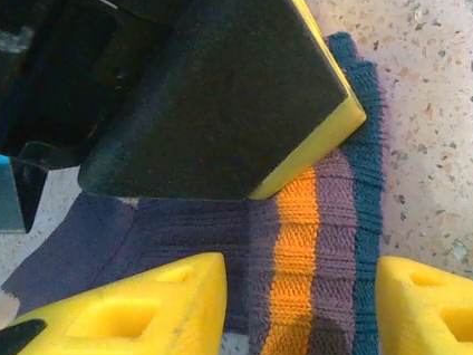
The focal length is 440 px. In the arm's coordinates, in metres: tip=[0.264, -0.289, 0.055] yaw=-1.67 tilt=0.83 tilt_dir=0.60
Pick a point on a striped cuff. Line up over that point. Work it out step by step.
Striped cuff: at (310, 277)
Spot straight below the gripper: (339, 266)
Error right in the image: about -0.006 m
Error up in the image: about -0.003 m
Image right, in the arm's axes = (cos(yaw), sin(yaw)) = (cos(-1.67), sin(-1.67)) = (-0.099, -0.995)
Image up, in the arm's axes = (-sin(yaw), cos(yaw)) = (0.995, -0.099)
Move = error right * image right + error up * image up = -0.006 * (-0.099, -0.995) + (-0.003) * (0.995, -0.099) = (-0.002, 0.006) m
Target = tip + move = (0.264, -0.289) + (-0.002, 0.006) = (0.262, -0.283) m
Distance to move = sqrt((-0.002)^2 + 0.006^2) = 0.006 m
Already lined up (within 0.02 m)? 0.006 < 0.02, so yes
